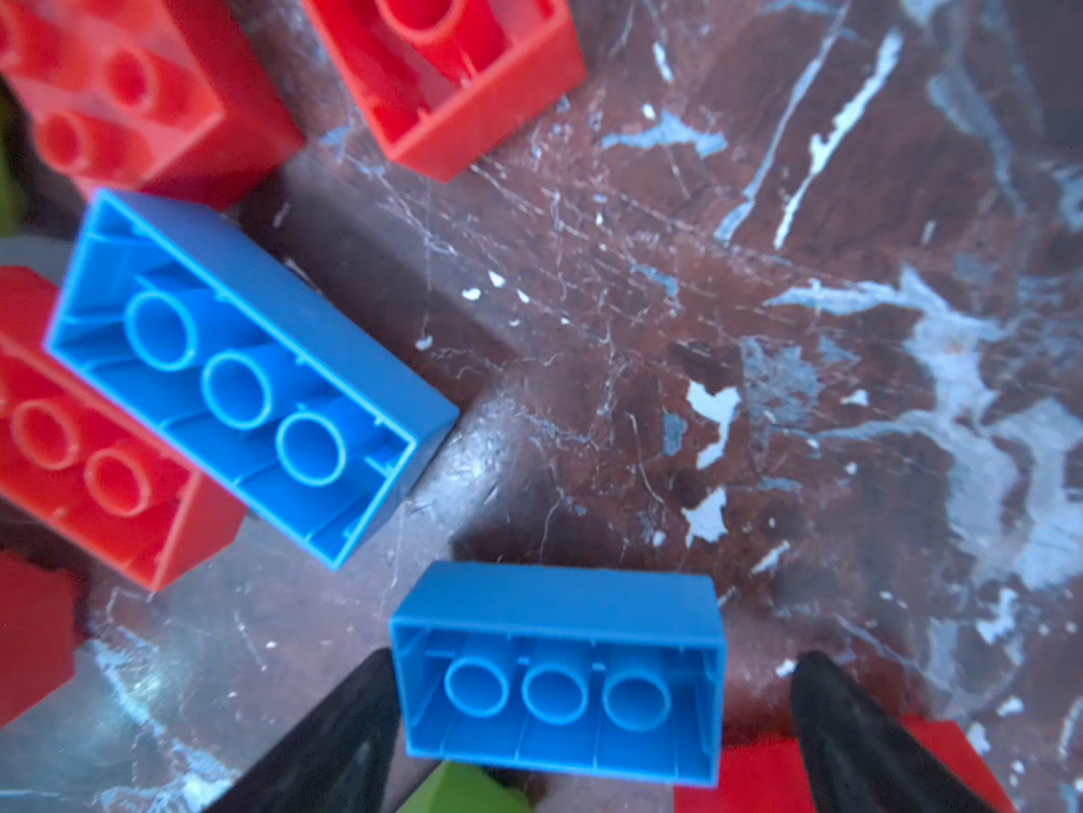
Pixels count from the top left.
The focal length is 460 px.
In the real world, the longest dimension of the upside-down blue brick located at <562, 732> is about 6.4 centimeters.
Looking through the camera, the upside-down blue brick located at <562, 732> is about 9.4 centimeters away.
